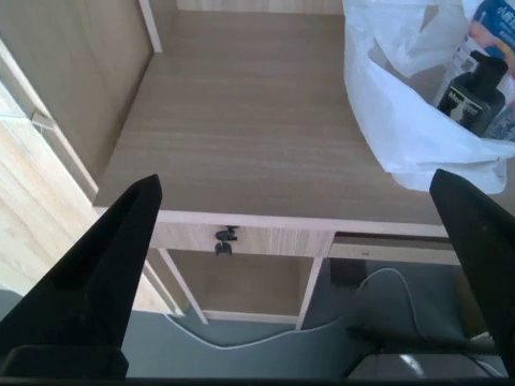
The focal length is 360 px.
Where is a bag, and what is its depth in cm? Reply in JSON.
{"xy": [420, 144], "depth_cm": 38.6}
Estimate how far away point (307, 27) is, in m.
0.677
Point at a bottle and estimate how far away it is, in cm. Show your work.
Location: (472, 102)
Edge pixels: (458, 76), (502, 107)
Span in the image = √((502 - 458)² + (107 - 76)²) = 54 px
True span ≈ 6.3 cm
Depth = focal length · true span / span in the image = 360 · 6.3 / 54 = 42.0 cm
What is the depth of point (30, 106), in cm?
39.0
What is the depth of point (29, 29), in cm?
36.3
